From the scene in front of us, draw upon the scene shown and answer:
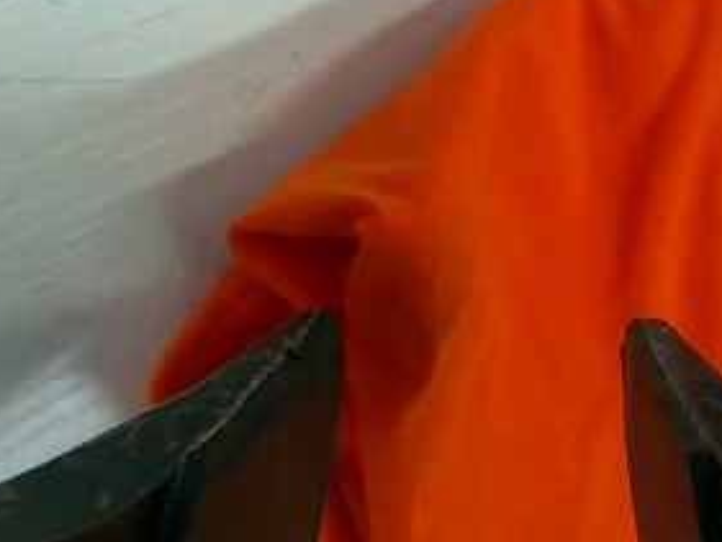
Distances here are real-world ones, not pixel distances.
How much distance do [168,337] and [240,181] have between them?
0.028 metres

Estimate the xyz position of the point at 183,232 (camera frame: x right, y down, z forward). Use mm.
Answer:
(-28, -6, 171)

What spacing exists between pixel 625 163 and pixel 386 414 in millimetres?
77

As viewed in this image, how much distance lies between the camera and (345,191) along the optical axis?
168mm

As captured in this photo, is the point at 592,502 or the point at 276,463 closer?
the point at 276,463

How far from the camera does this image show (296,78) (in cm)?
17.8

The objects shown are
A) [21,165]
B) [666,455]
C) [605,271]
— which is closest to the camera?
[666,455]

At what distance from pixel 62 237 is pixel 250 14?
4.7 cm

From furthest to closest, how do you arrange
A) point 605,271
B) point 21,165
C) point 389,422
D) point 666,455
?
point 605,271, point 389,422, point 21,165, point 666,455

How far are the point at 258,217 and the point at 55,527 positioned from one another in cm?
9.8

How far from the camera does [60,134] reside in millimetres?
155

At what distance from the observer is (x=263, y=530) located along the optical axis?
11.0cm

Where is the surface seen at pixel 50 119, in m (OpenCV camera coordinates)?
(-0.045, -0.022, 0.154)

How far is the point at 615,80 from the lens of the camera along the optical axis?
205mm

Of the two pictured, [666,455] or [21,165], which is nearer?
[666,455]

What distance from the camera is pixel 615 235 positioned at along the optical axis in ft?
0.695

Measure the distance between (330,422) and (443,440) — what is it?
0.046 metres

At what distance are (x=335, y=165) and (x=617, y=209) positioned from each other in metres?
0.069

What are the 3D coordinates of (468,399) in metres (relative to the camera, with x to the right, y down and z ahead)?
(0.020, 0.024, 0.188)

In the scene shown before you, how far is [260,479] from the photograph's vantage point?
0.110 meters

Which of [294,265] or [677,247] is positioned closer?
[294,265]

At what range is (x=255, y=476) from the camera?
10.7cm

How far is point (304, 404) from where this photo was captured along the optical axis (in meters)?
0.128
